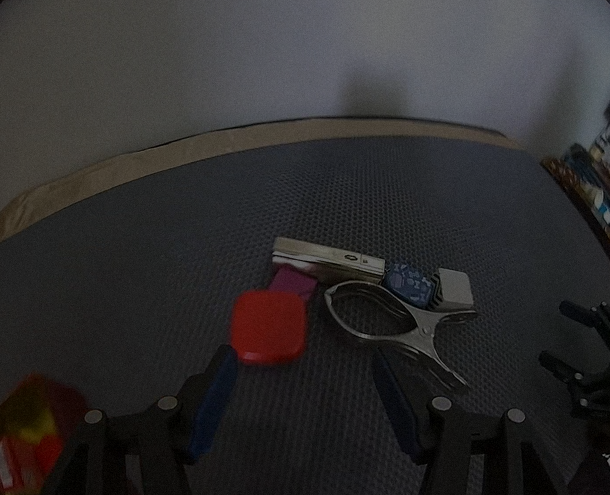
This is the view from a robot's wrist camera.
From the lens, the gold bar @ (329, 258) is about 8.1 in away.
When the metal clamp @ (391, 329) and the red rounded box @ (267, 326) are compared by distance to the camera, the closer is the red rounded box.
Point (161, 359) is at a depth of 6.8 in.
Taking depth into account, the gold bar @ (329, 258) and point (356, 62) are 11.8 in apart.
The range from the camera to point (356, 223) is 10.5 in.
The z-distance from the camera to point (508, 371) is 6.9 in.
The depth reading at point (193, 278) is 8.5 in.
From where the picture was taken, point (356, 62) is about 12.4 in away.
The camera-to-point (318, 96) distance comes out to 13.7 in.
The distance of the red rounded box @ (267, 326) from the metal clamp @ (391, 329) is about 3.9 in.
